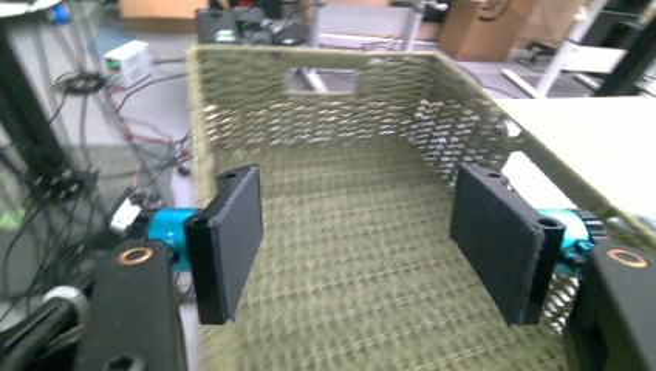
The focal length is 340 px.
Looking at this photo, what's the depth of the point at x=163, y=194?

1.131 m

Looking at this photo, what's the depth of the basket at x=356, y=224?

0.326 m

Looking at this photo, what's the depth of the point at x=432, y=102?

0.377 m

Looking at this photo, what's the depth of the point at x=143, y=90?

1.597 m

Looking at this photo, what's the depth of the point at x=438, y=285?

0.289 m

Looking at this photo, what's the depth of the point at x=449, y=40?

2.603 m

